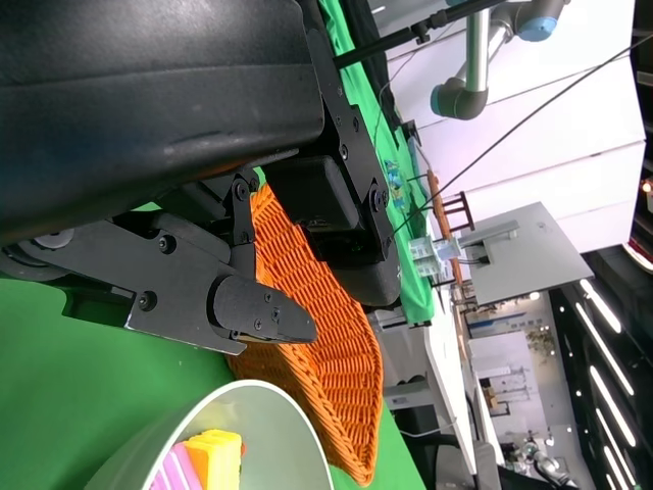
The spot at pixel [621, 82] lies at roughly 5.4 ft from the camera.
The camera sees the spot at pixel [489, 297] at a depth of 4.3 ft.
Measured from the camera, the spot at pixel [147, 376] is 0.9 ft away.
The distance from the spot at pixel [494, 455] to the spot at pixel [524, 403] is 12.2 ft.
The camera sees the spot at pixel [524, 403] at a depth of 16.4 ft.
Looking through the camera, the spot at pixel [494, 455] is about 6.0 ft away.
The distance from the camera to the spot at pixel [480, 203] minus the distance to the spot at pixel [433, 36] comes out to 1.4 ft.
